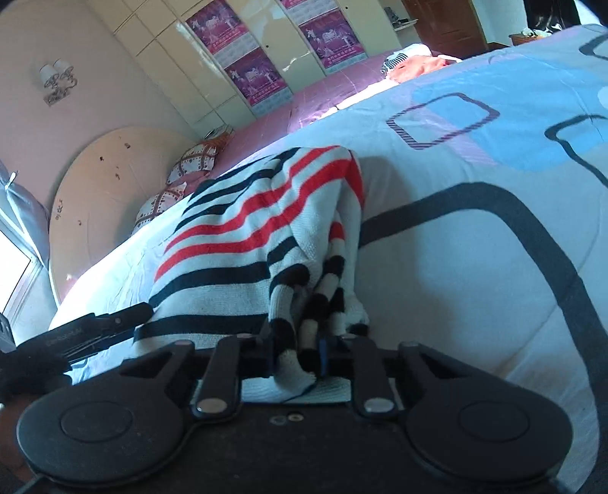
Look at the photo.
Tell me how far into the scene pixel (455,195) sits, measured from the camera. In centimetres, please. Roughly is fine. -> Roughly 19 cm
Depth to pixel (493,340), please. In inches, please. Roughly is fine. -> Roughly 5 in
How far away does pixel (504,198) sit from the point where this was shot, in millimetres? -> Roughly 161 mm
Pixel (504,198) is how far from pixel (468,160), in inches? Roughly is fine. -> Roughly 2 in
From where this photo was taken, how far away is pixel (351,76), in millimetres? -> Roughly 1387 mm
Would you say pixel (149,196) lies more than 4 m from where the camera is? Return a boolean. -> False
